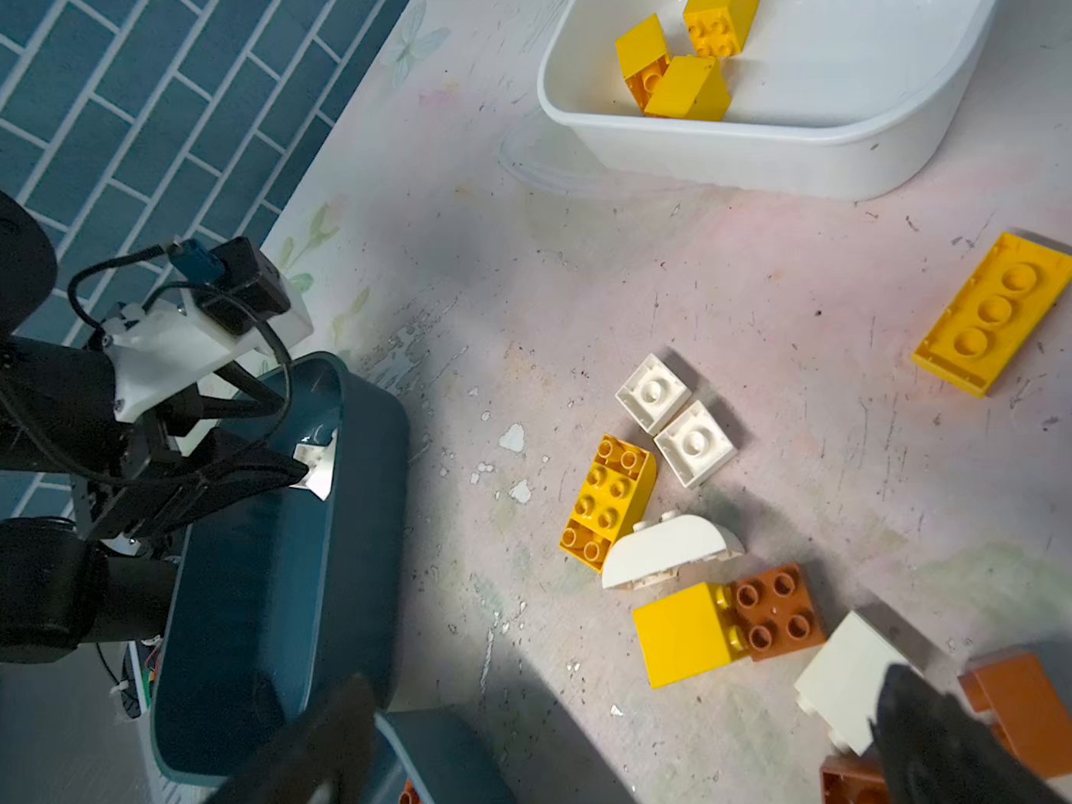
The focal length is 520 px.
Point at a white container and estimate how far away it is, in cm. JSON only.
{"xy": [846, 80], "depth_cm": 30.1}
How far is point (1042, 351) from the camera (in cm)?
22.3
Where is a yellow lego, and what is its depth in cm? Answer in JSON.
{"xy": [1006, 298], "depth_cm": 22.5}
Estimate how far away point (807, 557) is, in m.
0.243
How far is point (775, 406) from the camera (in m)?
0.271
